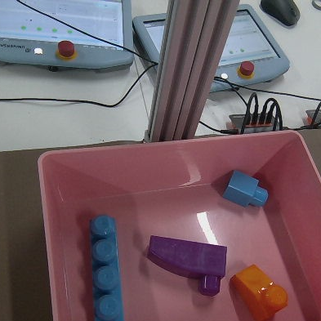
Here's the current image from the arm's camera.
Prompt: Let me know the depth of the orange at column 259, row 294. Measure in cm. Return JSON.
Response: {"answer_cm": 44.6}

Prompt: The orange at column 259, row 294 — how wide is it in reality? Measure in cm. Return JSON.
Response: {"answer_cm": 6.4}

